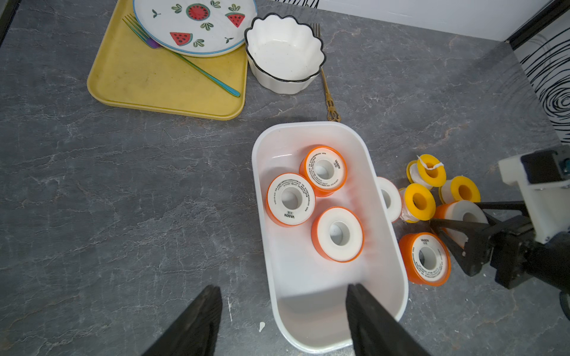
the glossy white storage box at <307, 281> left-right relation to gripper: right
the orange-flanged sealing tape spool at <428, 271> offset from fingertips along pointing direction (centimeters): 14.1
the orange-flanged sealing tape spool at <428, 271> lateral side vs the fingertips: right
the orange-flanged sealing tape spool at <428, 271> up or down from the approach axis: down
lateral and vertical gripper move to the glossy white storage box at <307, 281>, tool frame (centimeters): right 3.4, down 15.1
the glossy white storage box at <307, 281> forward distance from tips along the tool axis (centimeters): 12.3
